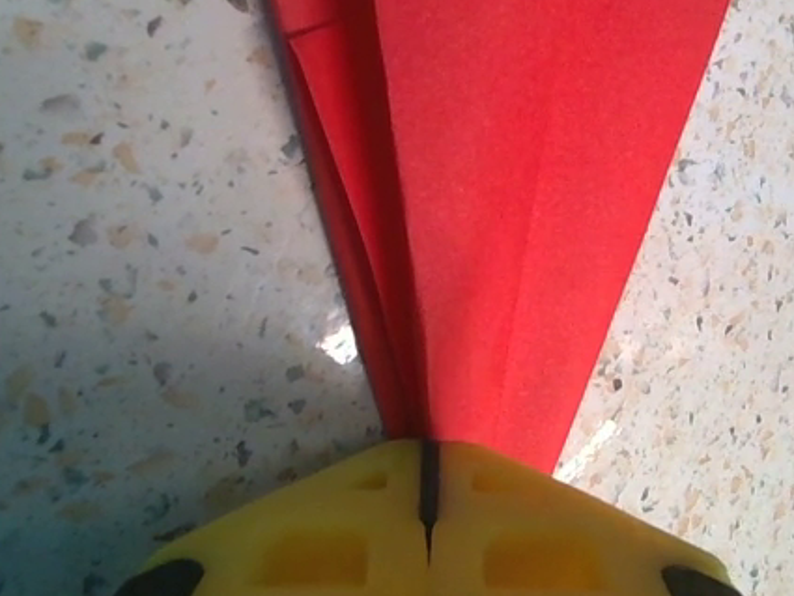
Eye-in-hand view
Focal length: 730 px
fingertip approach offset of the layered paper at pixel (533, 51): 2.5 cm
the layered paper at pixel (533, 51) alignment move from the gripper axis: 1.3 cm right; 5.0 cm up
